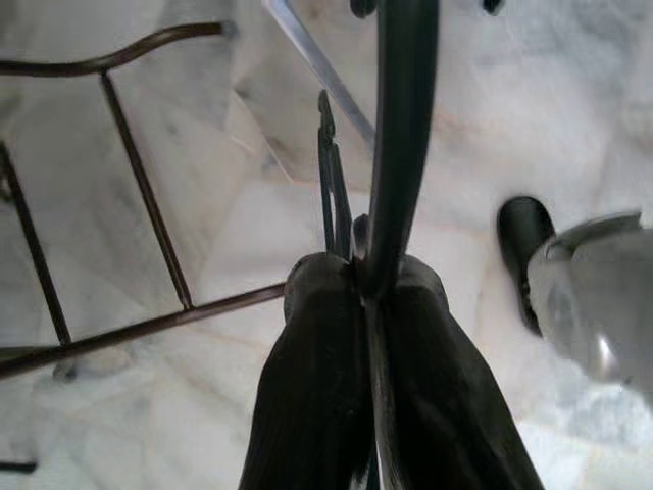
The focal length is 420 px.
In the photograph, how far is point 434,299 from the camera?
70mm

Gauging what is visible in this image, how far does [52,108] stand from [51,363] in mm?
604

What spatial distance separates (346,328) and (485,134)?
0.591 m

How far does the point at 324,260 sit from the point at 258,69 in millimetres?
678

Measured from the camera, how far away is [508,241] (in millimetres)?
568

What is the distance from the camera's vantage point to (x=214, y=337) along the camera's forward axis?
74.2 centimetres

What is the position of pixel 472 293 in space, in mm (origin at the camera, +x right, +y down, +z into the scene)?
(204, 71, 602)

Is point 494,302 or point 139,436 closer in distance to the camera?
point 494,302

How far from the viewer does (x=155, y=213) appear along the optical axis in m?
0.723

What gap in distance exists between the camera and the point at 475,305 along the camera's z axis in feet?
1.973

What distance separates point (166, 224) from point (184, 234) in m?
0.045

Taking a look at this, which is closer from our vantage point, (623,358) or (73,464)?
(623,358)

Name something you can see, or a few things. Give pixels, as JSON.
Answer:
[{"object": "thin black hanger", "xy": [405, 123]}]

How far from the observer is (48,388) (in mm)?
897

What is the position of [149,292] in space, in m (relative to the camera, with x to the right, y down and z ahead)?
(-0.348, 0.092, 0.794)

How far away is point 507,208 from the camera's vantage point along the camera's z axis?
1.897 ft

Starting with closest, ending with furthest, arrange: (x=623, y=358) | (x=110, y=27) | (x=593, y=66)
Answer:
(x=623, y=358)
(x=593, y=66)
(x=110, y=27)

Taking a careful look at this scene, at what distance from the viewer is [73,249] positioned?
862 millimetres
